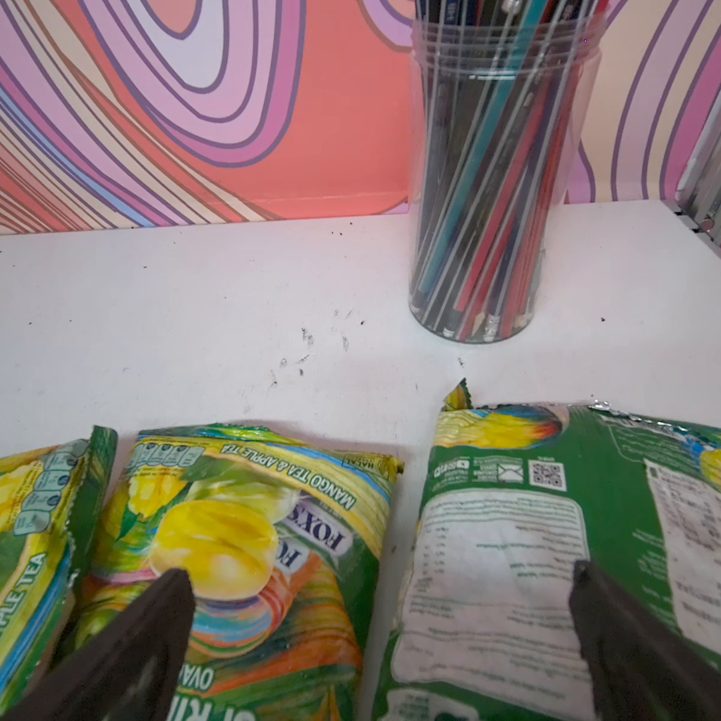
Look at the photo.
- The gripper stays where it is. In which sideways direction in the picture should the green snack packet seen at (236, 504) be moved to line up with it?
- Right.
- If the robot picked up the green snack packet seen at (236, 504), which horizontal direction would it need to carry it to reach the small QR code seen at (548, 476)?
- Right.
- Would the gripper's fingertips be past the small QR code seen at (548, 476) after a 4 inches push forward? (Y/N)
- Y.
